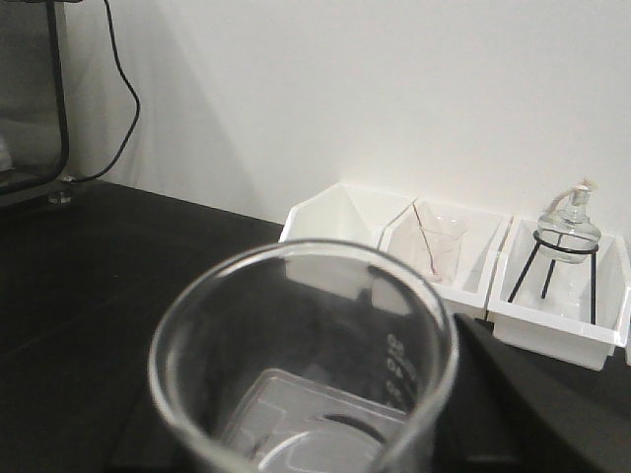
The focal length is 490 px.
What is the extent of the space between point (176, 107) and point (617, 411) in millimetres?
934

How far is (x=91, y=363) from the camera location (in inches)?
21.93

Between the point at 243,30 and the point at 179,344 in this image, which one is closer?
the point at 179,344

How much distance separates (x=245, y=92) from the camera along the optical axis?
3.171ft

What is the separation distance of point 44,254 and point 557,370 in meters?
0.79

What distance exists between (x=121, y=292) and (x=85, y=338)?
11.8 centimetres

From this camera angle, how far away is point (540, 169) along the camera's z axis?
765 millimetres

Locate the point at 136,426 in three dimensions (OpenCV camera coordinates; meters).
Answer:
(-0.030, 0.035, 0.083)

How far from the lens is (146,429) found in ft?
0.27

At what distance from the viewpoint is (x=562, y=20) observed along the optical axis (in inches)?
27.37

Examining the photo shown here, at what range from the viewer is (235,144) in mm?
1013

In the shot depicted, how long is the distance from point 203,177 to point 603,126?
761 mm

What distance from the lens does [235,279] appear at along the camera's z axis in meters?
0.12

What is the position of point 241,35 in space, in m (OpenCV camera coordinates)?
(-0.141, -0.351, 0.934)

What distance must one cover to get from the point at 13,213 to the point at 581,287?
40.48 inches

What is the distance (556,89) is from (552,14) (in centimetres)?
10.5

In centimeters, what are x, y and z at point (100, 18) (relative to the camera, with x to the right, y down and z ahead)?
(-46.8, -43.8, 106.8)

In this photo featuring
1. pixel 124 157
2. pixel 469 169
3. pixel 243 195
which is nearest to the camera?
pixel 469 169

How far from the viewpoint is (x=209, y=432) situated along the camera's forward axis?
0.10m

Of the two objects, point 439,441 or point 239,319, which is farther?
point 239,319

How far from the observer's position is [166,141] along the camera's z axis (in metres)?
1.10

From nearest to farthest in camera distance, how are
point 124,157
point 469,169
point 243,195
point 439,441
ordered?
1. point 439,441
2. point 469,169
3. point 243,195
4. point 124,157

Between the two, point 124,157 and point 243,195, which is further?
point 124,157
